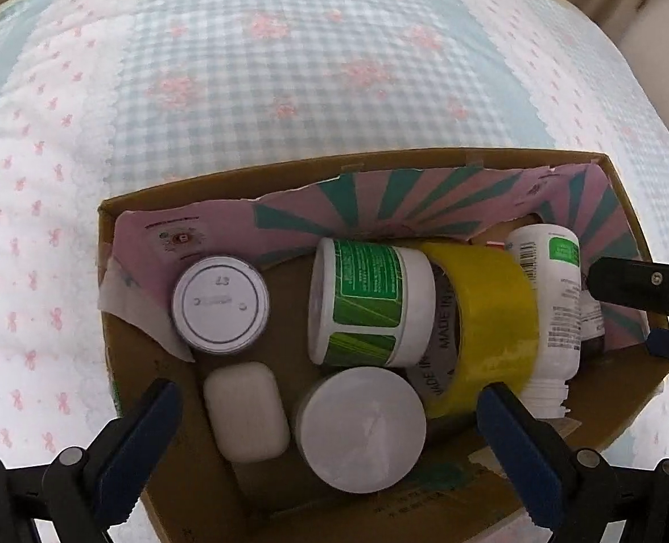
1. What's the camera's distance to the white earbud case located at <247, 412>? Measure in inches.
6.8 in
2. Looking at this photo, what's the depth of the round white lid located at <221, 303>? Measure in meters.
0.168 m
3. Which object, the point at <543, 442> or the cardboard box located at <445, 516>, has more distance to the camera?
the cardboard box located at <445, 516>
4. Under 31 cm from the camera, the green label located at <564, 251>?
yep
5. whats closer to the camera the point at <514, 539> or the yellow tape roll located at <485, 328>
the yellow tape roll located at <485, 328>
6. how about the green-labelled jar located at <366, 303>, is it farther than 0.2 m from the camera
nope
